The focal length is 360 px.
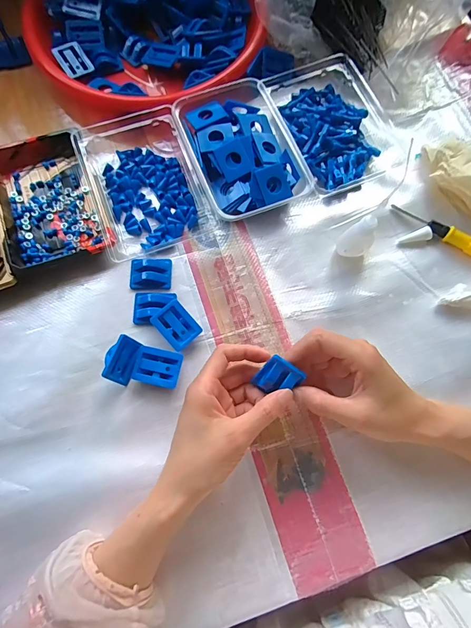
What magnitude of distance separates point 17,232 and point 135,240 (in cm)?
12.8

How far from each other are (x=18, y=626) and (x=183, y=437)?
0.542 feet

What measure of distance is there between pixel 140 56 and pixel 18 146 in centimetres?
19.9

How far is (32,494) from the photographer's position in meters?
0.333

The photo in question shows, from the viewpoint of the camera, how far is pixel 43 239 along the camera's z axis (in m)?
0.401

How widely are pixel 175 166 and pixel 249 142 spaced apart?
0.301ft

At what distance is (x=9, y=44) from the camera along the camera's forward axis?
0.468 meters

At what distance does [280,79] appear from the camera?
474mm

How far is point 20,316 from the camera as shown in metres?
0.384

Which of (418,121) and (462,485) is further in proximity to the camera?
(418,121)

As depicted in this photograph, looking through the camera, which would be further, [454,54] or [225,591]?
[454,54]

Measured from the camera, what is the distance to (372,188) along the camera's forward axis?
1.406ft

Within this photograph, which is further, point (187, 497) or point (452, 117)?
point (452, 117)

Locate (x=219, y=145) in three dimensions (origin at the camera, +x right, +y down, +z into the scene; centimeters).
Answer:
(-1.8, -19.1, 40.9)

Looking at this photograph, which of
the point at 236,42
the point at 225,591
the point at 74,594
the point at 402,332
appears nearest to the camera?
the point at 74,594

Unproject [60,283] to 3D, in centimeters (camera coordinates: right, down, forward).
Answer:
(-19.0, -3.4, 39.5)

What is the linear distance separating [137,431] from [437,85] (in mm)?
570

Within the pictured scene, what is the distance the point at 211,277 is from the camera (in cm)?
39.5

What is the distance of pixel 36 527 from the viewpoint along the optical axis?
12.96 inches

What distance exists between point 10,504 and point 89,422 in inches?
3.72

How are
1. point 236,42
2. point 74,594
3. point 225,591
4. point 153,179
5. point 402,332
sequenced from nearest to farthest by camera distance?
point 74,594 < point 225,591 < point 402,332 < point 153,179 < point 236,42

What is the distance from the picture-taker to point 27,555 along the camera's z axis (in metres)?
0.323

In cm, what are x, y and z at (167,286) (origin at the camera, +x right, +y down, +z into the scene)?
(-7.3, -2.9, 39.3)
